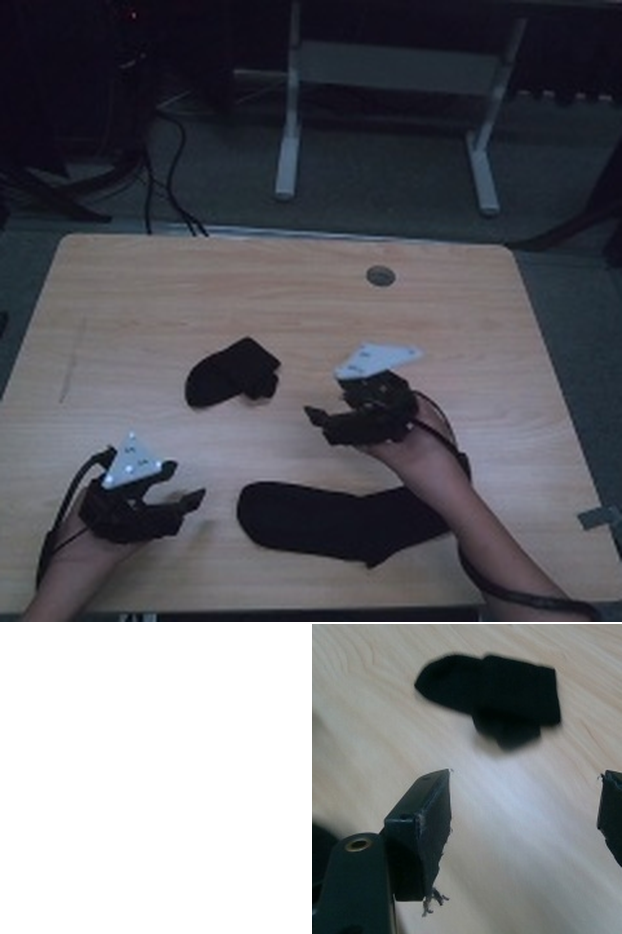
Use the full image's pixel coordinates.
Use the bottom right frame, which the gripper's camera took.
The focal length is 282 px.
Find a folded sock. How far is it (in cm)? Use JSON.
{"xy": [495, 690], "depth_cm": 23.6}
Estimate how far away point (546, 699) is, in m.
0.247
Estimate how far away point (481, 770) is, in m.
0.228
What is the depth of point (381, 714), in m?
0.253
